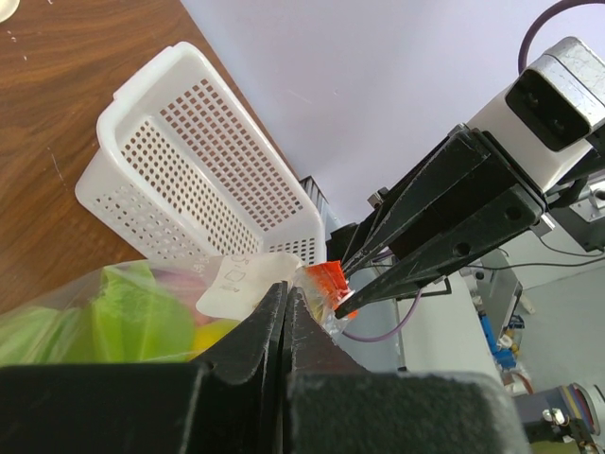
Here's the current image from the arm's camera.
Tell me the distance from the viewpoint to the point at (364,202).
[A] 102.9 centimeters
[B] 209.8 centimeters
A
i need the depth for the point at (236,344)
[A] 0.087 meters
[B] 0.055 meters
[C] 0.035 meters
A
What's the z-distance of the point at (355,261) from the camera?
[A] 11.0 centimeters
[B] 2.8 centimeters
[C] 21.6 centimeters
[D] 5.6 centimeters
C
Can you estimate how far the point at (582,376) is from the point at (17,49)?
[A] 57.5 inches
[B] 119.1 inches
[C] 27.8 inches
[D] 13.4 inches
B
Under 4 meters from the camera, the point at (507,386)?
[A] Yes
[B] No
A
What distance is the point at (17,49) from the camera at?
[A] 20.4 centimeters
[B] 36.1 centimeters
B
